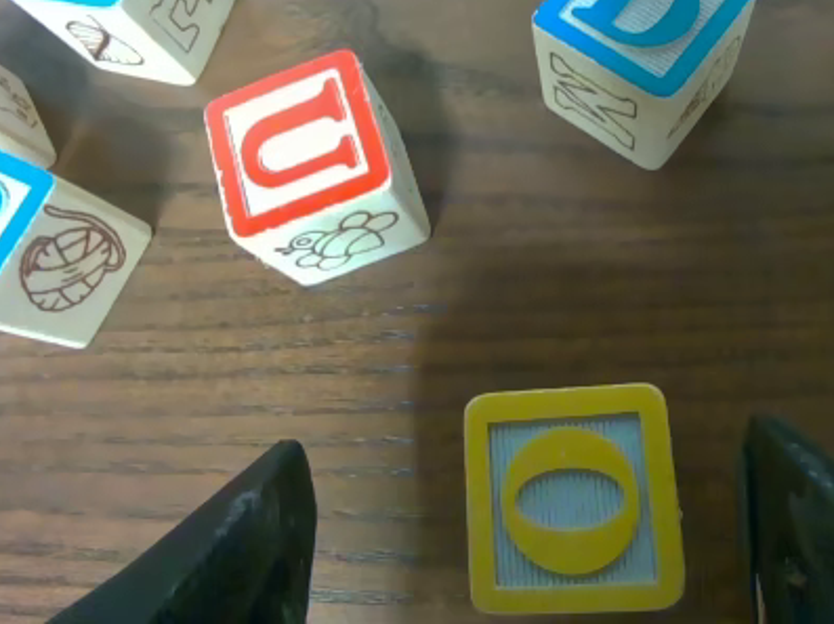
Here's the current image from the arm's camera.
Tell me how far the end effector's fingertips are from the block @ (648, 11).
approximately 8.3 cm
